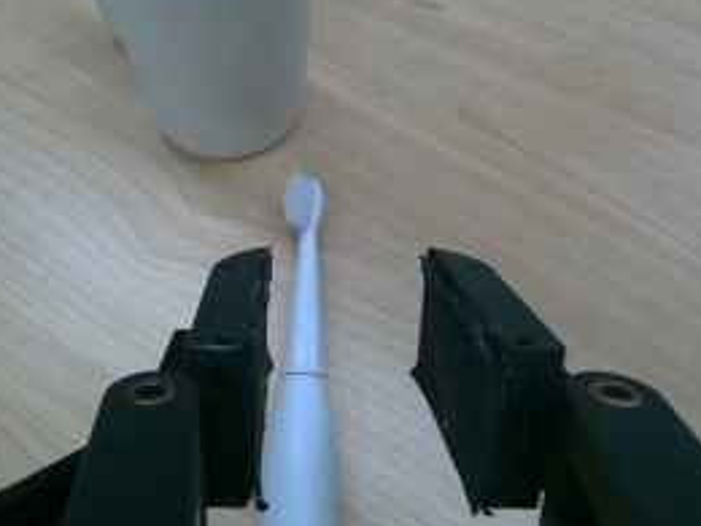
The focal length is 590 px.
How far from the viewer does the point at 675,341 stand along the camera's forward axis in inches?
9.13

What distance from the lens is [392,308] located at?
0.751ft

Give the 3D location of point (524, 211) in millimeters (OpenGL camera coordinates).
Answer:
(71, 21, -250)

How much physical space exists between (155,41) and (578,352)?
0.616 ft

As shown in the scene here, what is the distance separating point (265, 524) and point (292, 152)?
14.9 cm

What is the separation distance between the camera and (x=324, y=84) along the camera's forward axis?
0.27 metres

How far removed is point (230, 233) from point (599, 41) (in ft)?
0.66

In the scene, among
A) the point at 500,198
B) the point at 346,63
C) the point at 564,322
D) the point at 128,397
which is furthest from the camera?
the point at 346,63

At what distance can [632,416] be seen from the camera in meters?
0.07

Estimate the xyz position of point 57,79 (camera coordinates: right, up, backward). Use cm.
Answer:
(-13.8, 8.7, -26.4)

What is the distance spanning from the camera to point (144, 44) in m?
0.19

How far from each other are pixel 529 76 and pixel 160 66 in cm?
17.1

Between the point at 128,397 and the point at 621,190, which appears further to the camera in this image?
the point at 621,190

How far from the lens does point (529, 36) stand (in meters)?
0.29

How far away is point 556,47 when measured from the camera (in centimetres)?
29.0

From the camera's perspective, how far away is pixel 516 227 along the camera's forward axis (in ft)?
0.81

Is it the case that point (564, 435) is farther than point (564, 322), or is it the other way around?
point (564, 322)

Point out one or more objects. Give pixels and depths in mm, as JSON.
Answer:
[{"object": "cup", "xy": [206, 44], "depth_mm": 189}]
